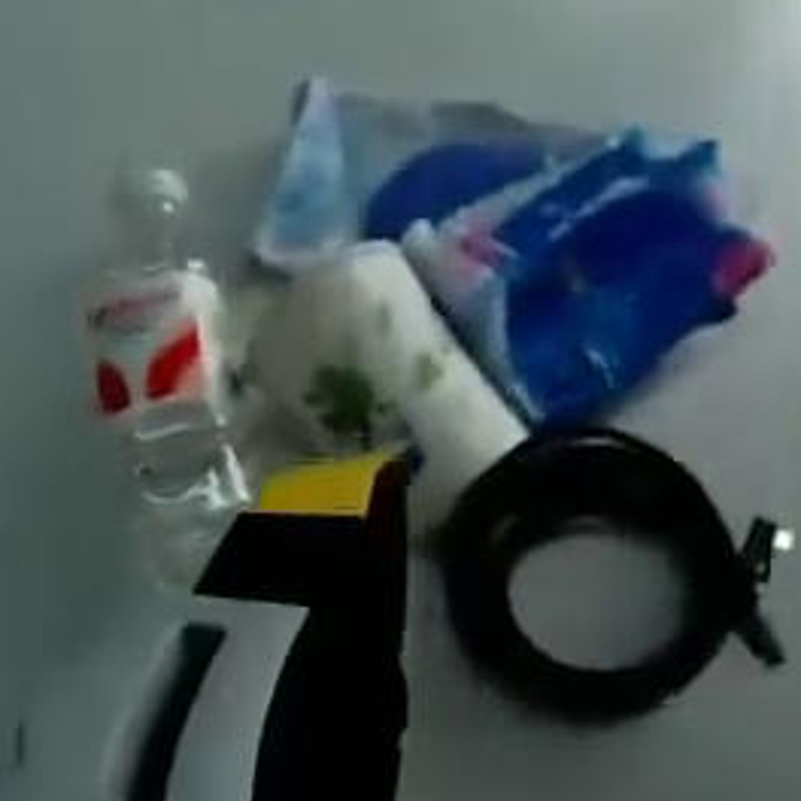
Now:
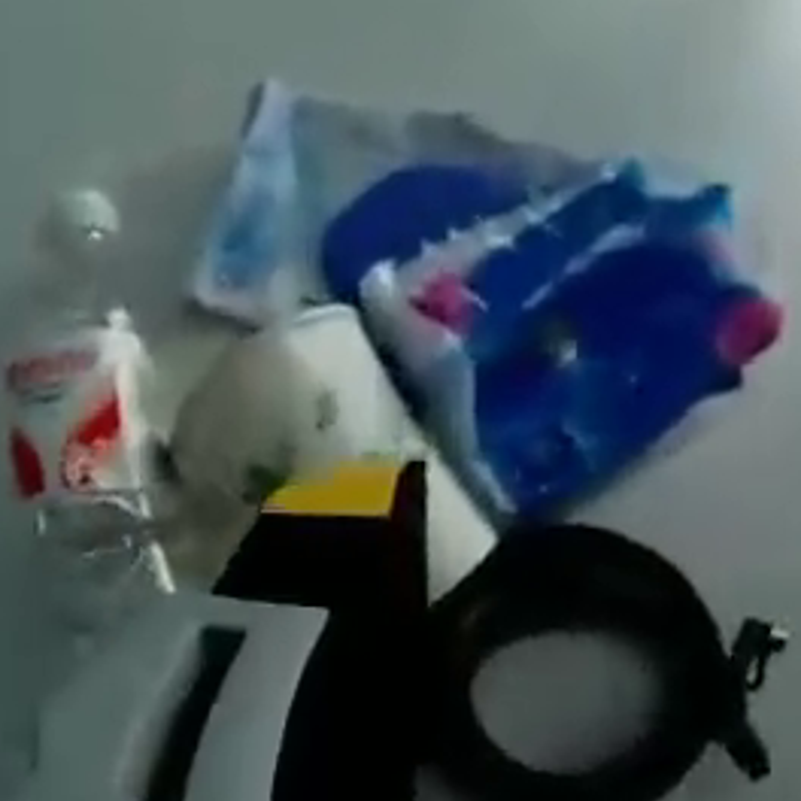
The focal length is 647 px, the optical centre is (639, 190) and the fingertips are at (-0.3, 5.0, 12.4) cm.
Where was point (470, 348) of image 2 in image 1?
[503, 276]
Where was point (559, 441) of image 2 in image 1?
[581, 361]
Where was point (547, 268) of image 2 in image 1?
[564, 213]
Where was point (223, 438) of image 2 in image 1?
[291, 358]
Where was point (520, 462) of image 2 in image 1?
[547, 378]
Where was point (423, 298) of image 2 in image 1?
[458, 247]
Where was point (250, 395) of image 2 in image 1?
[316, 317]
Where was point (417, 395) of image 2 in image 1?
[458, 322]
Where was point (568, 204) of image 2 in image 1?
[581, 168]
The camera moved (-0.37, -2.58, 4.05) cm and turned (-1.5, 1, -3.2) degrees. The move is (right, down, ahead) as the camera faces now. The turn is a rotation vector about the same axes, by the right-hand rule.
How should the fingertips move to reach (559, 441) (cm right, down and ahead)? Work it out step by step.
Match in image 1: (581, 361)
Lens distortion: too large to triangulate
Estimated depth ≈ 20.2 cm
Right of the camera ≈ -2.7 cm
Down from the camera ≈ 8.3 cm
Offset = (right, down, depth) − fingertips = (-2.7, 8.3, 20.2) − (-0.3, 5.0, 12.4) = (-2.4, 3.3, 7.8) cm
Would the fingertips close on that exact spot? no
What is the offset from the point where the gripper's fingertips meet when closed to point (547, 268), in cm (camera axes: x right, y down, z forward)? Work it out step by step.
Match in image 1: (564, 213)
Lens distortion: small
Without the rotation = (564, 213) rotated by (1.5, -1, 3.2) degrees = (552, 192)
Disparity in y = 192 − 268 = -76 px
Pixels from centre = 192 − 190 = 2 px
Depth = (focal length × move down − pixels from centre × move ahead) ÷ disparity = (647 × (-2.58) − 2 × 4.05) ÷ (-76) = (-1669.26 − 8.1) ÷ (-76) = -1677.36 ÷ (-76) = 22.1 cm
Right of the camera = (x − centre x) × depth ÷ focal length = (547 − 639) × 22.1 ÷ 647 = -3.1 cm
Down from the camera = (y − centre y) × depth ÷ focal length = (268 − 190) × 22.1 ÷ 647 = 2.7 cm
Offset = (right, down, depth) − fingertips = (-3.1, 2.7, 22.1) − (-0.3, 5.0, 12.4) = (-2.8, -2.3, 9.7) cm
Would the fingertips close on that exact spot? no
